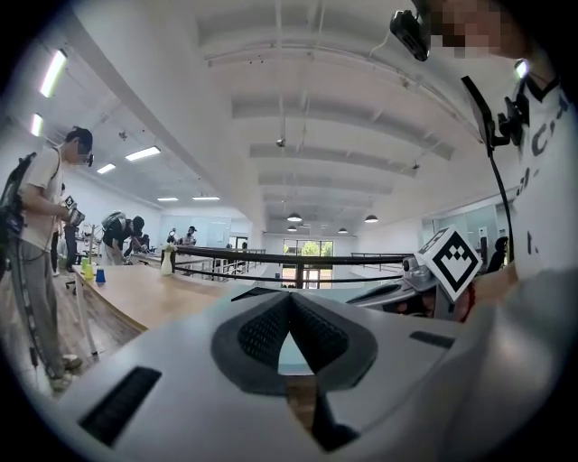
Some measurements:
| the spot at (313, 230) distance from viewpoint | 241.5 in. |
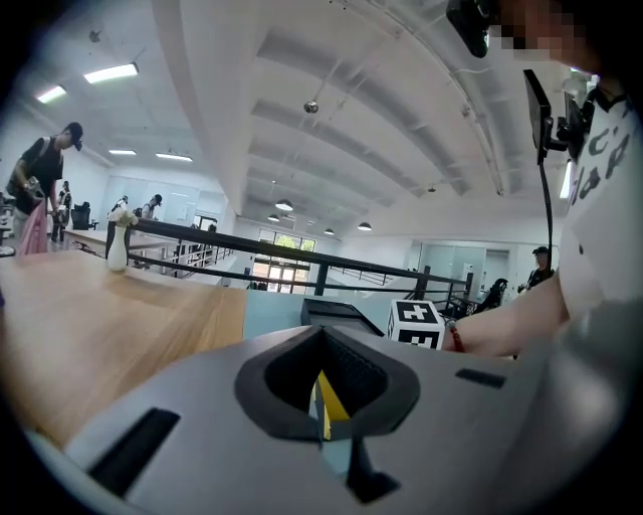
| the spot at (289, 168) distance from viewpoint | 174.4 in. |
